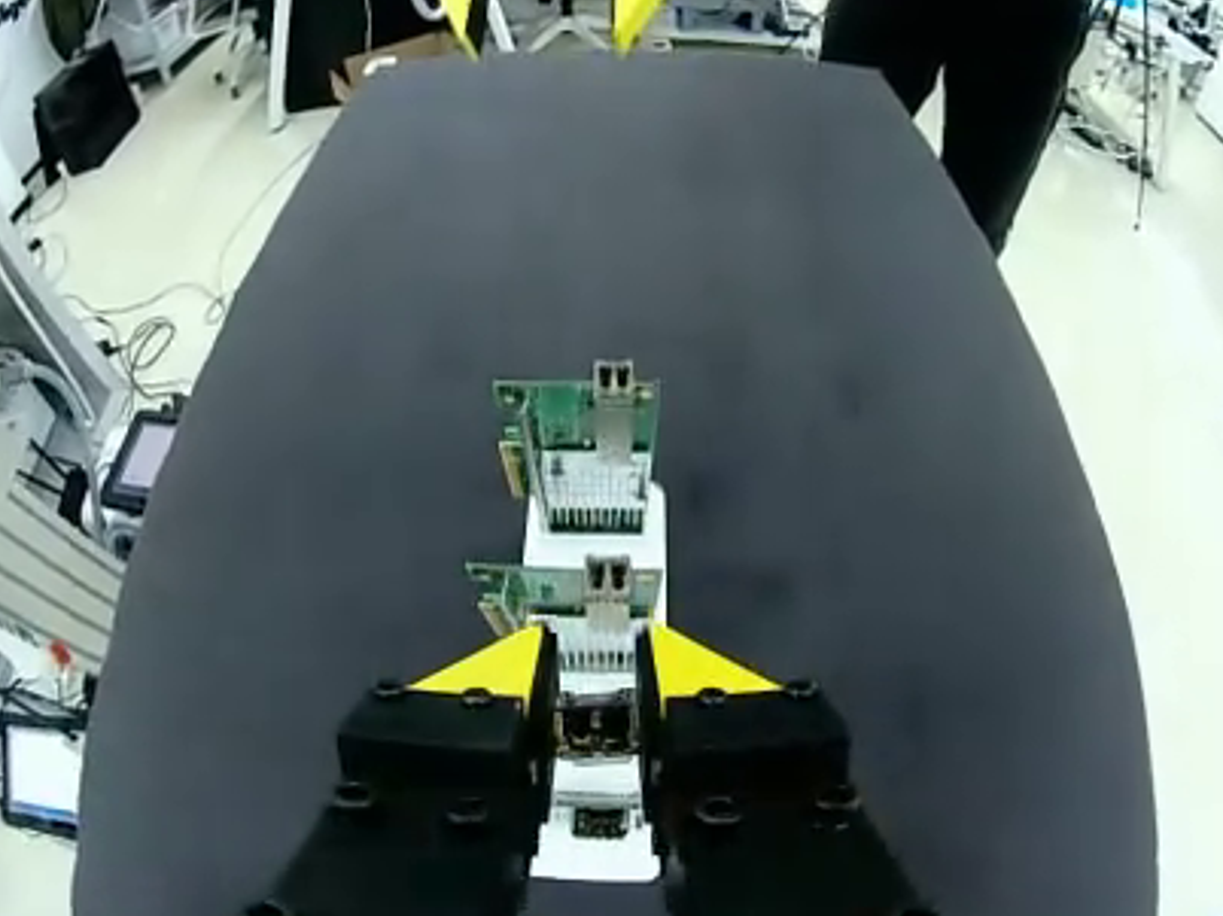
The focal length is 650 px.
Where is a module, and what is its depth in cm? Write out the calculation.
Position in the image: (576, 436)
Edges: (500, 445), (652, 445)
Size in pixels = 652 - 500 = 152 px
Actual size ≈ 6.6 cm
Distance = focal length · actual size / size in pixels = 650 · 6.6 / 152 = 28.2 cm
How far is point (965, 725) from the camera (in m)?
0.282
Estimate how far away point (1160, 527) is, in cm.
115.5
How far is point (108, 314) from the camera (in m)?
1.567
